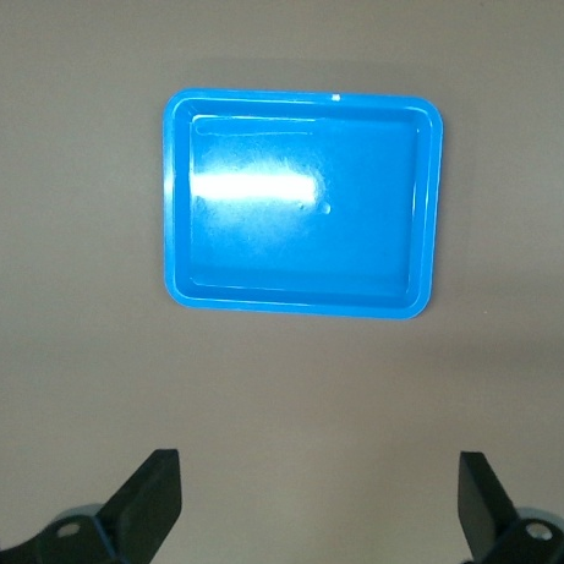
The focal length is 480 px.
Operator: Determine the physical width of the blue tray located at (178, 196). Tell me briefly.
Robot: Around 32.9 centimetres across.
